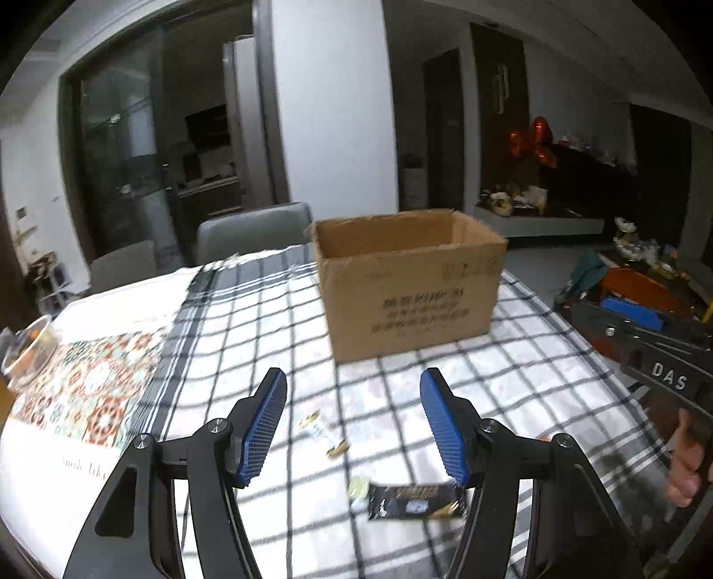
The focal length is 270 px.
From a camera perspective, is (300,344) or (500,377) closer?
(500,377)

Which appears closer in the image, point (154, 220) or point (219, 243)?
point (219, 243)

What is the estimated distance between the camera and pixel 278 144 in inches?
47.27

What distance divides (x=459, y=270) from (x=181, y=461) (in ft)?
1.017

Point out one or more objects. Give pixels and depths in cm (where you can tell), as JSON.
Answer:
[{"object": "black snack bar", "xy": [417, 502], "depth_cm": 19.1}, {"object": "open cardboard box", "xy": [408, 284], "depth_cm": 30.2}, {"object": "clear-wrapped candy", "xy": [323, 435]}, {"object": "patterned mat", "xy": [89, 392]}, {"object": "glass bowl", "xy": [26, 352]}, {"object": "checked tablecloth", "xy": [249, 329], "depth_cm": 43.7}]

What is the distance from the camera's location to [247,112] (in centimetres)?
118.8

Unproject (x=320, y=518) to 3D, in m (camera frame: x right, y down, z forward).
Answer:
(-0.030, 0.196, 0.191)

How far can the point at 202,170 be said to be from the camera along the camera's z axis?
9.785ft

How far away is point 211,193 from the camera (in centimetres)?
285.8

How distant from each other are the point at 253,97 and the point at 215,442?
1.645 metres

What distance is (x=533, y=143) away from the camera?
1.893m

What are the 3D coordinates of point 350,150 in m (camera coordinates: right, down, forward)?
(-0.018, -0.800, 1.279)

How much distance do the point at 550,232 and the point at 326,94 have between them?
94.76 inches

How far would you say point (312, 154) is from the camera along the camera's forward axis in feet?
4.131

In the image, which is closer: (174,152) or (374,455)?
(374,455)

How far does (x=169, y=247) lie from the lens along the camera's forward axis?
1453 millimetres

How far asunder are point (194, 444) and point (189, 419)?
0.295 meters

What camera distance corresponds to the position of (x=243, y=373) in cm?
35.4
